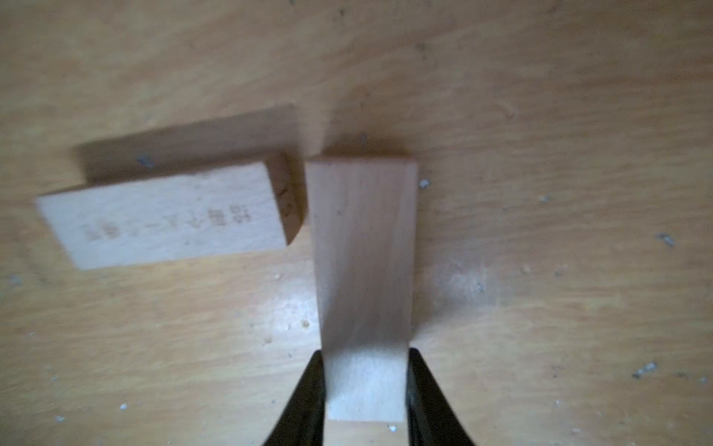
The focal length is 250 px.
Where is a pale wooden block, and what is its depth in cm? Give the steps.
Location: (226, 209)
Opposite edges: (162, 176), (176, 259)
Size in pixels = √((176 − 162)² + (259 − 176)²) = 84 px
Actual size ≈ 2.4 cm
Distance = focal length × actual size ÷ size in pixels = 250 × 2.4 ÷ 84 = 7.1 cm
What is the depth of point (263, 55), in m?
0.07
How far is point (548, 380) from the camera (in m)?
0.10
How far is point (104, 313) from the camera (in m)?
0.11
